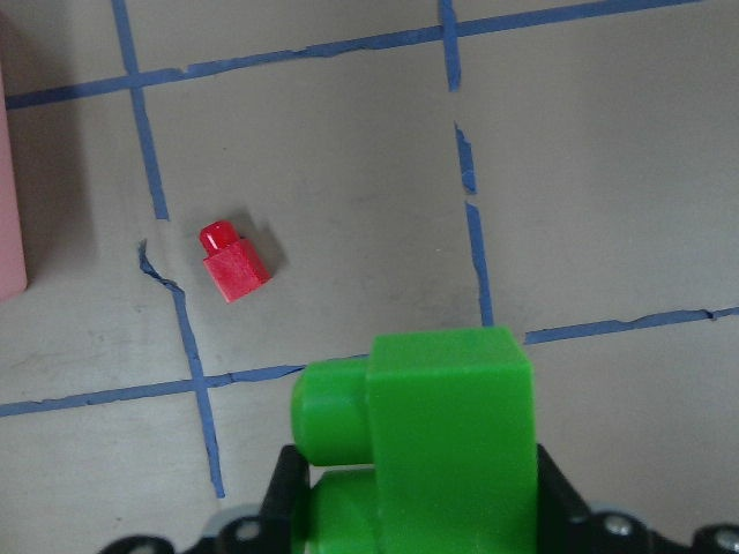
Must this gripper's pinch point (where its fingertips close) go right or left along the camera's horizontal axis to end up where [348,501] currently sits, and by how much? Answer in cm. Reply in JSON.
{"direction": "left", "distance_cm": 1.8}

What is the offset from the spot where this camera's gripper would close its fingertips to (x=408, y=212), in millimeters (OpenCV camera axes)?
(14, -107, 253)

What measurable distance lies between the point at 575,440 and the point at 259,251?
0.988 ft

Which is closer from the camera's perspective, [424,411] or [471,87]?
[424,411]

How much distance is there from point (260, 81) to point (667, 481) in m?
0.462

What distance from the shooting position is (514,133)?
0.403 metres

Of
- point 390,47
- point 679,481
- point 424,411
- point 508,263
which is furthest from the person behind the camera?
point 679,481

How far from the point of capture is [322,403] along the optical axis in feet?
0.437

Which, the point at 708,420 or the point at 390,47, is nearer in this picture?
the point at 390,47

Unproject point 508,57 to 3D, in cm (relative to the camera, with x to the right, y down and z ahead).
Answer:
(9.8, -16.0, 39.4)

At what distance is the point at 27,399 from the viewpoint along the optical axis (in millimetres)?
440

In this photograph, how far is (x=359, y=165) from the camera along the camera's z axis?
0.407 m

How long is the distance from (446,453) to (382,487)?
17 millimetres

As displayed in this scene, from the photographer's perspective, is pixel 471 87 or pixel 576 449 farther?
pixel 576 449

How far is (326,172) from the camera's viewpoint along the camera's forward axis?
40.9 centimetres

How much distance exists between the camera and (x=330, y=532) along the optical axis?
0.133 metres

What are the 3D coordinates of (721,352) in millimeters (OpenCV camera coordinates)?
(277, 64, 428)

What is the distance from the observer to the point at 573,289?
422mm

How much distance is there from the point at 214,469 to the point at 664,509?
15.05 inches

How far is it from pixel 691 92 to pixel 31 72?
0.494 m

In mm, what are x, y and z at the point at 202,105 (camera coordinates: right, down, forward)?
(-131, -126, 401)

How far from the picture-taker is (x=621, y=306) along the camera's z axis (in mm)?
423

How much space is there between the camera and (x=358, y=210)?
41.3 centimetres

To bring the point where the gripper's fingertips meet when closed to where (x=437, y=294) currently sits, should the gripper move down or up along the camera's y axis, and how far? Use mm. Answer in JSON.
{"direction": "up", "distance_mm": 43}

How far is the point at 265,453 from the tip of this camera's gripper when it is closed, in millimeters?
317

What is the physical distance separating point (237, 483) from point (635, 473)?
1.098 ft

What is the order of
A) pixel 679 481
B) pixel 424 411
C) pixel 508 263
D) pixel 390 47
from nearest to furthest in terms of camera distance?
pixel 424 411
pixel 390 47
pixel 508 263
pixel 679 481
